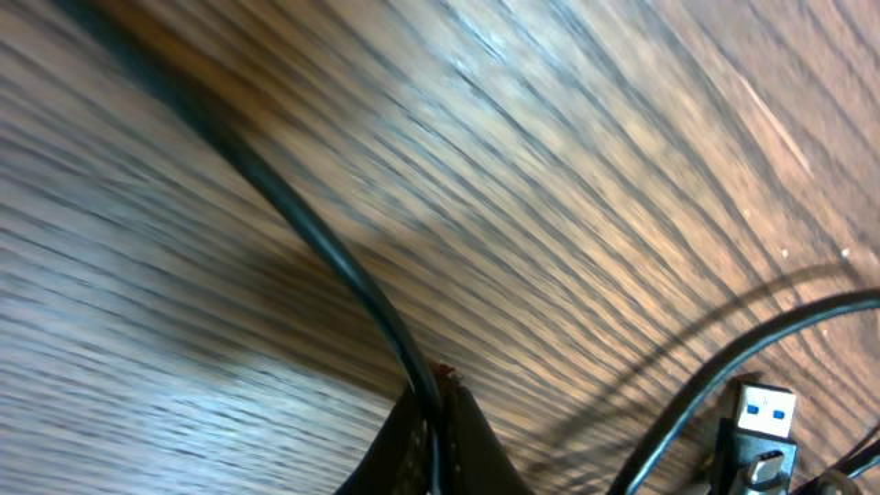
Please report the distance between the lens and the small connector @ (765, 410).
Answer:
11.7 cm from the camera.
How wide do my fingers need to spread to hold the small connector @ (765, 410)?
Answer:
Something like 1.4 cm.
